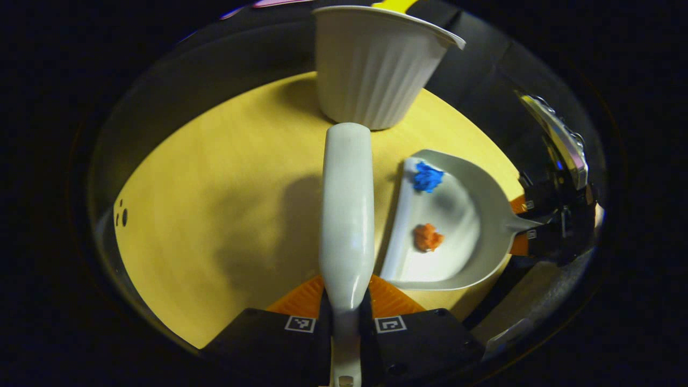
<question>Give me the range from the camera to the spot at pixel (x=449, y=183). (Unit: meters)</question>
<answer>0.244 m</answer>
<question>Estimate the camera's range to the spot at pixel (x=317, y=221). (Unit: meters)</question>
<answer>0.216 m</answer>
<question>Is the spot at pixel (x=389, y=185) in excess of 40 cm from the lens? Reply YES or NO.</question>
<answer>NO</answer>
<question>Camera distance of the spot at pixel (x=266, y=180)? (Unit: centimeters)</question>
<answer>22.9 cm</answer>
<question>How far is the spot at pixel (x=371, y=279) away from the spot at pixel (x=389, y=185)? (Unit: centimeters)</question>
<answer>16.3 cm</answer>
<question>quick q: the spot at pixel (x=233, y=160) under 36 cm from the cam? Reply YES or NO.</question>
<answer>YES</answer>
